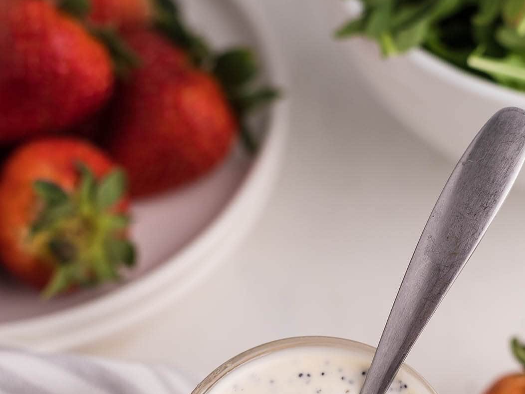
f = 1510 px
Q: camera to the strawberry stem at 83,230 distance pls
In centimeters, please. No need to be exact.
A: 49 cm.
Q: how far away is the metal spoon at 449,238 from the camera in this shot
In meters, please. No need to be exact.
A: That's 0.34 m.
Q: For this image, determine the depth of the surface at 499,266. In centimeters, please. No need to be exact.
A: Roughly 51 cm from the viewpoint.
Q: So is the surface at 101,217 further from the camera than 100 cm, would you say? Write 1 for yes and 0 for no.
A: 0
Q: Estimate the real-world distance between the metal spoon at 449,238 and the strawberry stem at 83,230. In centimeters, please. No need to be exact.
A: I'd say 18 cm.
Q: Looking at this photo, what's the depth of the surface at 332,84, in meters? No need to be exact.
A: Approximately 0.58 m.
